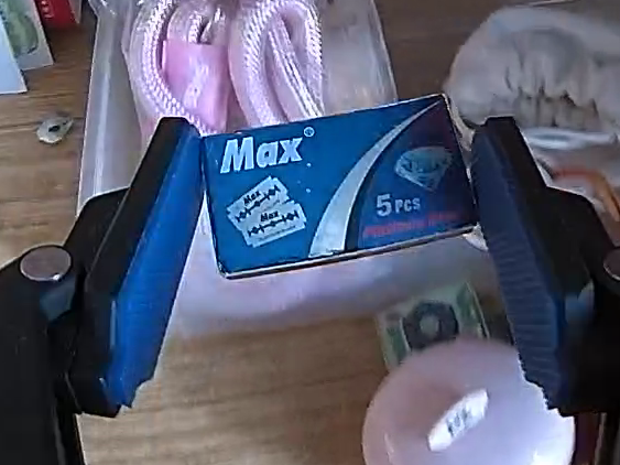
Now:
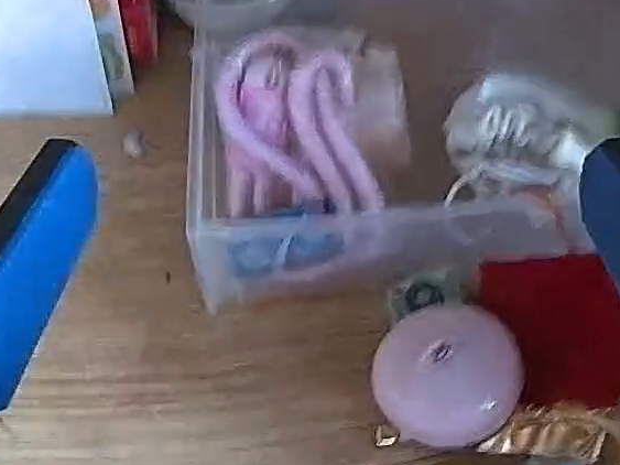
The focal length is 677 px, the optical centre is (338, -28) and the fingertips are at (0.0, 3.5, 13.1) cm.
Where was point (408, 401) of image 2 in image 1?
out of view
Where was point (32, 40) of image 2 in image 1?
out of view
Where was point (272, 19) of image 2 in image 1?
out of view
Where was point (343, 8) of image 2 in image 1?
out of view
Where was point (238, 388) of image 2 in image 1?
[183, 456]
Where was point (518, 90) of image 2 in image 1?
[541, 26]
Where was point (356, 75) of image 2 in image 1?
[321, 22]
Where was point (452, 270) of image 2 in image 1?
[465, 288]
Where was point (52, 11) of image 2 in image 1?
out of view
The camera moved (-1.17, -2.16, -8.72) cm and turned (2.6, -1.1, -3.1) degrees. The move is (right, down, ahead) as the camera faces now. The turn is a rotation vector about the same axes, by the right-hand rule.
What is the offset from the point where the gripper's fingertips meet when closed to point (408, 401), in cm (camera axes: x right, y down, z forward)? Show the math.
Match in image 1: out of view, so can't triangulate
Estimated depth ≈ 21.4 cm
Right of the camera ≈ 2.6 cm
Down from the camera ≈ 16.0 cm
Offset = (right, down, depth) - fingertips = (2.6, 16.0, 21.4) - (0.0, 3.5, 13.1) = (2.6, 12.5, 8.3) cm
If I closed now, would that point be between the fingertips? no
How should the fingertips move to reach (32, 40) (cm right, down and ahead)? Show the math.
Match in image 1: out of view, so can't triangulate
Estimated depth ≈ 34.2 cm
Right of the camera ≈ -16.7 cm
Down from the camera ≈ 3.7 cm
Offset = (right, down, depth) - fingertips = (-16.7, 3.7, 34.2) - (0.0, 3.5, 13.1) = (-16.7, 0.2, 21.1) cm
If I closed now, would that point be between the fingertips? no
